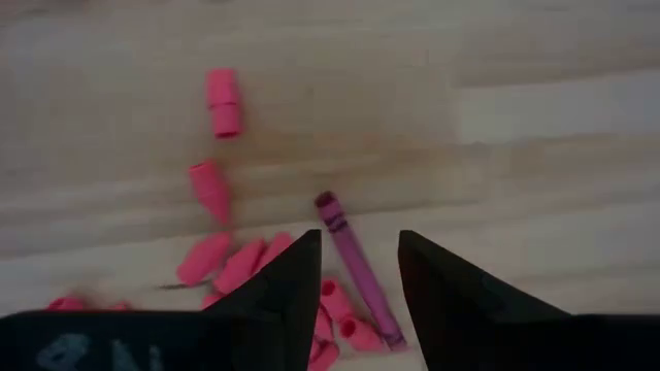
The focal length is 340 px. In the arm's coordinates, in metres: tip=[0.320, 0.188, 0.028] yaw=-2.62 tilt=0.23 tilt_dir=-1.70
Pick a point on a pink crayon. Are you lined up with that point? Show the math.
Pink crayon: pixel (331, 211)
Spot straight below the gripper: (347, 223)
Gap right in the image: about -0.006 m
Gap up in the image: about 0.005 m
Image right, in the arm's axes = (cos(yaw), sin(yaw)) = (cos(-2.62), sin(-2.62)) = (-0.867, -0.498)
Image up, in the arm's axes = (-sin(yaw), cos(yaw)) = (0.498, -0.867)
Move = gap right * image right + gap up * image up = -0.006 * (-0.867, -0.498) + 0.005 * (0.498, -0.867) = (0.008, -0.001) m
New position = tip + move = (0.320, 0.188) + (0.008, -0.001) = (0.328, 0.187) m
Length of the move = sqrt(0.008^2 + (-0.001)^2) = 0.008 m
Lined up (within 0.02 m)? 0.008 < 0.02, so yes
